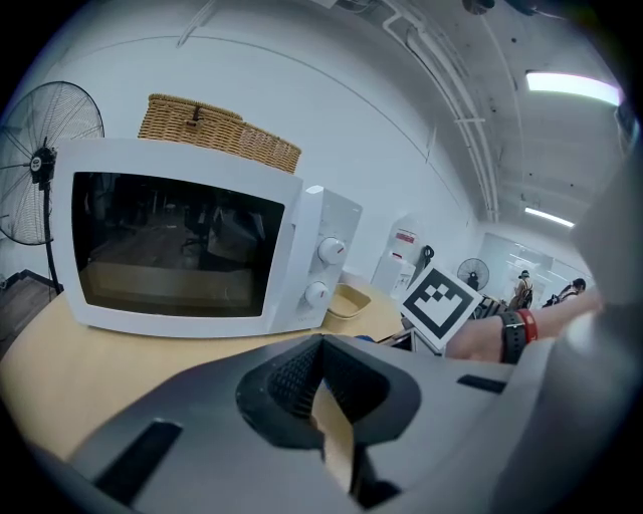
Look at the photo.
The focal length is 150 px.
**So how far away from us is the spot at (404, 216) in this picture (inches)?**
61.0 inches

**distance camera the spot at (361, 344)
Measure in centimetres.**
8.9 centimetres

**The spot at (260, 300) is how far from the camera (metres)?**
0.205 metres

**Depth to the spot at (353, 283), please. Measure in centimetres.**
45.5 centimetres

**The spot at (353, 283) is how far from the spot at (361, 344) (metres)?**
0.374 metres

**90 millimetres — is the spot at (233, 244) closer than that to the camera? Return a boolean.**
False

